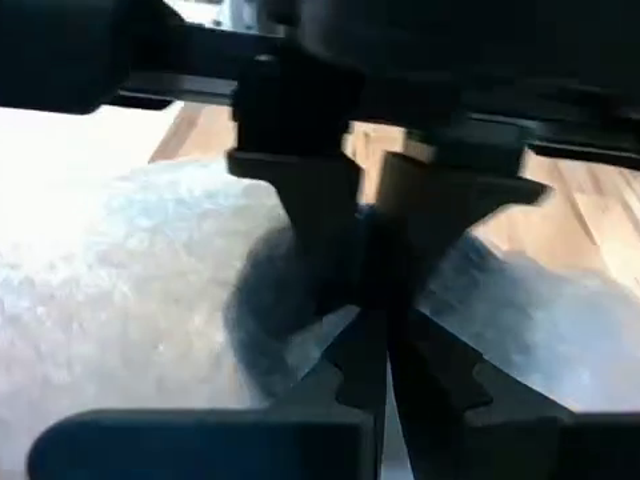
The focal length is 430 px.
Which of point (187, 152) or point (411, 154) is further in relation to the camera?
point (187, 152)

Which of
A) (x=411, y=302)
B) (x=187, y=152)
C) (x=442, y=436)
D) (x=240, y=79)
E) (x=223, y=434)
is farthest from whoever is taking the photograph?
(x=187, y=152)

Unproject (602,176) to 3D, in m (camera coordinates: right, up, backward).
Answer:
(0.243, 0.055, -0.354)

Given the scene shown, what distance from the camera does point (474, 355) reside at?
0.07 metres

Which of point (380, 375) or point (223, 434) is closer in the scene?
point (223, 434)

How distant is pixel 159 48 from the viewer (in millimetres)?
96

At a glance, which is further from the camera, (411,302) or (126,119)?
(126,119)

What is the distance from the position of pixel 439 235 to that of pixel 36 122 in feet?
1.14

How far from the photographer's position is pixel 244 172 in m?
0.11

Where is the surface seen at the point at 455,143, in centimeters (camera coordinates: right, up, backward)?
(3.3, 2.4, -10.4)

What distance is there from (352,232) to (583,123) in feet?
0.23

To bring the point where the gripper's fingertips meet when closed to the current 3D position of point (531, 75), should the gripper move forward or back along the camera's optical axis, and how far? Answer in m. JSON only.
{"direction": "back", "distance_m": 0.059}

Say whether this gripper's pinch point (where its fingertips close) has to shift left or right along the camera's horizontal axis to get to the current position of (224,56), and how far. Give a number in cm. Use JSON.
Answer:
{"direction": "left", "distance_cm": 3.8}

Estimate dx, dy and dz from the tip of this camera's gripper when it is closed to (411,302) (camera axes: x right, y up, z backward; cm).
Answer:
(0.9, 0.2, -1.6)

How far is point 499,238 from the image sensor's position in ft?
0.96

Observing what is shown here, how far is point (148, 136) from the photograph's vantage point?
34.1 cm

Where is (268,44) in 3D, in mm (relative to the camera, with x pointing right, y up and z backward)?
(-11, 43, -95)

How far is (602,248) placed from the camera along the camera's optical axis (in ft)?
0.96

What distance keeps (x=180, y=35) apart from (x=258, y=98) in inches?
0.81

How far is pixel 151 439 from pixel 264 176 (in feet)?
0.26

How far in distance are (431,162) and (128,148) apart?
0.28m

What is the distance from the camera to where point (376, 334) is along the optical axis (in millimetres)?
83

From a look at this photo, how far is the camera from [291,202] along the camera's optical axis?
0.11 metres

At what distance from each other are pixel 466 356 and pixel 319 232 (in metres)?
0.05

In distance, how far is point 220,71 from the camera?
9.9cm

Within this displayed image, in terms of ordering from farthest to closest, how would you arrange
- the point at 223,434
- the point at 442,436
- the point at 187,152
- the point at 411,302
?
the point at 187,152, the point at 411,302, the point at 442,436, the point at 223,434

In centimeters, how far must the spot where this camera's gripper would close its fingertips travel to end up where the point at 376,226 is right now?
2.6
